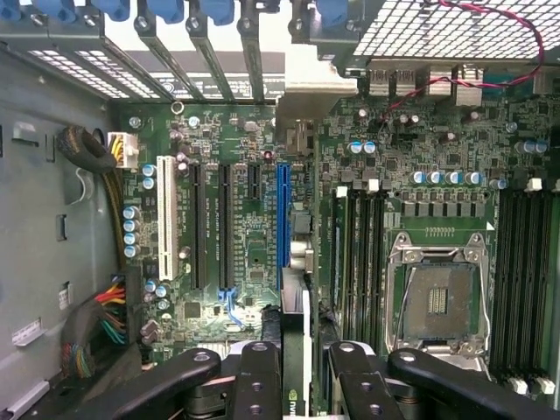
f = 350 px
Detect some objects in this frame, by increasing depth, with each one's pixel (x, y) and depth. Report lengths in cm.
black cable bundle: [78, 145]; 18.2 cm
black cable bundle: [79, 327]; 18.8 cm
green computer motherboard: [412, 210]; 24.9 cm
metal CPU socket: [438, 304]; 25.6 cm

